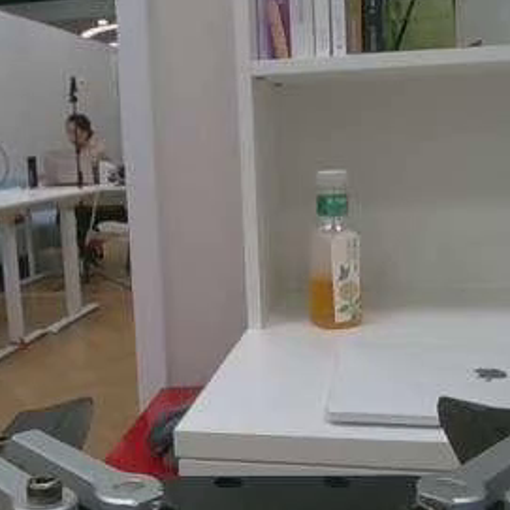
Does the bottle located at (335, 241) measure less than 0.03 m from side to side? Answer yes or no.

No.

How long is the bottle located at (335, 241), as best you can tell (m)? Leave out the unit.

0.201

